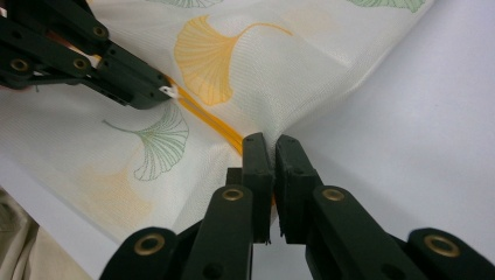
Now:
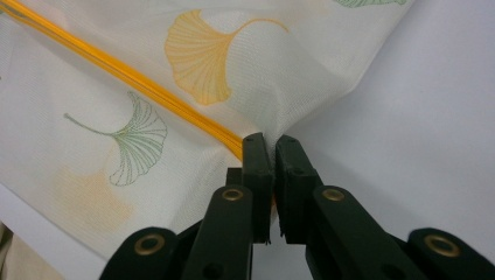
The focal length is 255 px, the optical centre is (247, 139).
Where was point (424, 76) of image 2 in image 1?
[440, 87]
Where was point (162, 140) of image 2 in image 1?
[184, 141]
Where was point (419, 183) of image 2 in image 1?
[436, 192]
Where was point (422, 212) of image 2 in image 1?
[438, 221]
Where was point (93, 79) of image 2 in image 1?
hidden
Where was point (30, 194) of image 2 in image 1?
[59, 191]
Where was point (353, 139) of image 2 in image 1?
[369, 147]
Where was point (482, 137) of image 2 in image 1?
out of view
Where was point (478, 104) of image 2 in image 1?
out of view
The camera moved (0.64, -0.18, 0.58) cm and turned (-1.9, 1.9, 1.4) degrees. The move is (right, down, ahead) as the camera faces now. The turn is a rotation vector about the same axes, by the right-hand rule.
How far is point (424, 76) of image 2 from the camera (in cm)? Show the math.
In image 1: (440, 87)
Lens distortion: small
Without the rotation = (440, 87) rotated by (1.9, -1.9, -1.4) degrees = (427, 75)
Disparity in x = 427 - 424 = 3 px, too small to triangulate
Depth ≈ 16.0 cm
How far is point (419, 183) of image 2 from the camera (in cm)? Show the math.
In image 1: (436, 192)
Lens distortion: small
Without the rotation = (436, 192) rotated by (1.9, -1.9, -1.4) degrees = (423, 178)
Disparity in y = 178 - 183 = -5 px, too small to triangulate
Depth ≈ 14.3 cm
